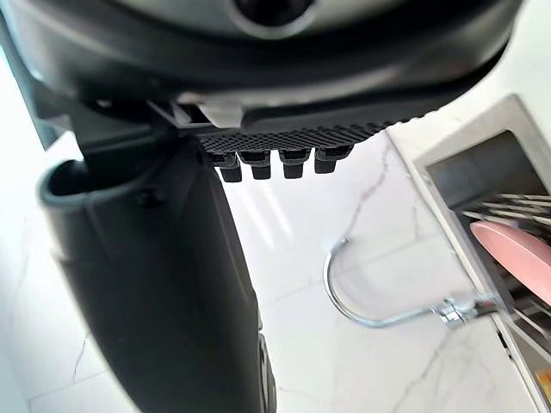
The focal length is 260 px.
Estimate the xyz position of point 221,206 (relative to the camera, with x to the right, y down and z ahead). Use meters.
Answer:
(-0.015, -0.001, 0.065)

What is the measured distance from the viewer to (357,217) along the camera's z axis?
655 mm

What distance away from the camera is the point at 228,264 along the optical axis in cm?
6.4

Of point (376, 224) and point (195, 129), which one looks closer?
point (195, 129)

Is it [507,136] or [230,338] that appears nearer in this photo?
[230,338]

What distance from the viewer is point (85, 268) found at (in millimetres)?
46

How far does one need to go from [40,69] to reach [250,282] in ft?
0.223

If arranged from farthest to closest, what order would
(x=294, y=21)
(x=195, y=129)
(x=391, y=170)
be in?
(x=391, y=170) > (x=195, y=129) > (x=294, y=21)

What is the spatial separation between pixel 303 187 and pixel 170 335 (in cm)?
64.9

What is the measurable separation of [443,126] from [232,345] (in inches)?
17.41

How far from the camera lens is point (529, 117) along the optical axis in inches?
8.26

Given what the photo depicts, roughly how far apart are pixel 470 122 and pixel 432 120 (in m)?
0.120

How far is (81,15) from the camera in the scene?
0.121 ft

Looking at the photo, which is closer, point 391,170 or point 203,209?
point 203,209

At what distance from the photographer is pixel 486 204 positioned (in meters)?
0.372

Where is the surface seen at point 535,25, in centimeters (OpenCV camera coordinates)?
(16.8, -12.2, 16.2)

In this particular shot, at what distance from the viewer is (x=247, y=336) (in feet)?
0.227

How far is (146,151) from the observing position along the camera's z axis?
0.159 ft

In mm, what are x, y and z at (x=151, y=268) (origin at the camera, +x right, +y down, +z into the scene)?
(-24, 11, 48)

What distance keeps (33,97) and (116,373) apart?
54mm

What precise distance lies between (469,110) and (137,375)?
1.253ft

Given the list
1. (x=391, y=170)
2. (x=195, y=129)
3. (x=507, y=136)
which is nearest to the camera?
(x=195, y=129)

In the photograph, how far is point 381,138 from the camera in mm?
634
